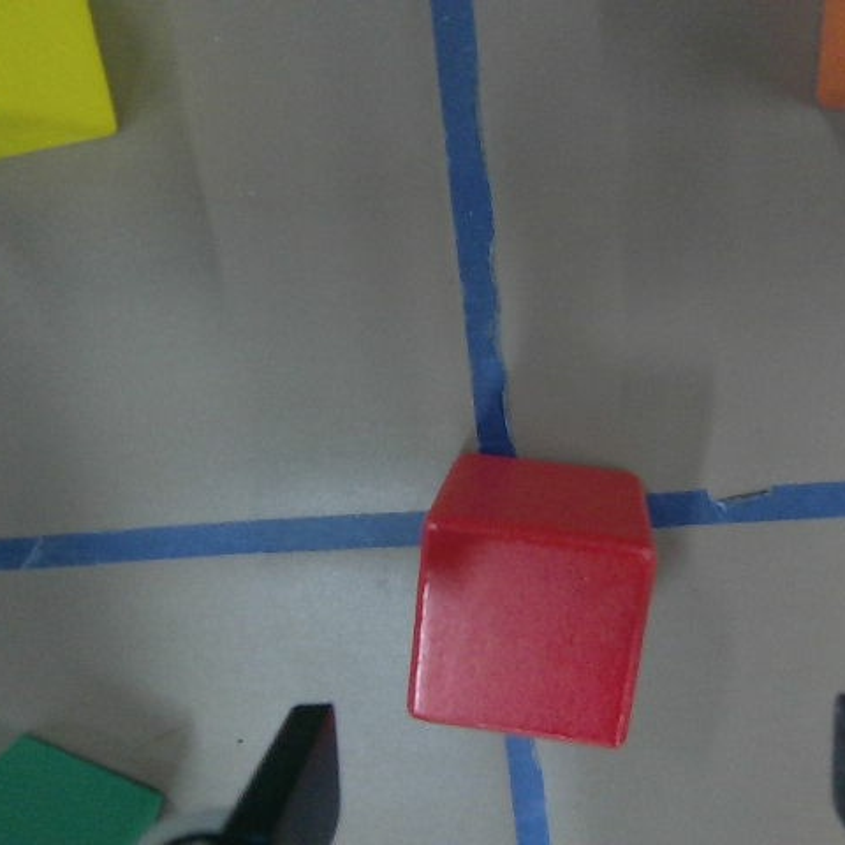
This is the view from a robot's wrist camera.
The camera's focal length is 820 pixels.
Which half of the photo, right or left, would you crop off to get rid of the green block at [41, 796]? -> Left.
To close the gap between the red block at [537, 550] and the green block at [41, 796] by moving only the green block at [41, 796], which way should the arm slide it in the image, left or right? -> Right.
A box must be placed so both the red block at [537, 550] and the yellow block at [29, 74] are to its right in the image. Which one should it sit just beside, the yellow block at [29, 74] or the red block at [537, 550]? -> The yellow block.
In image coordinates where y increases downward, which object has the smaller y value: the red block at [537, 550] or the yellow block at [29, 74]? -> The yellow block.
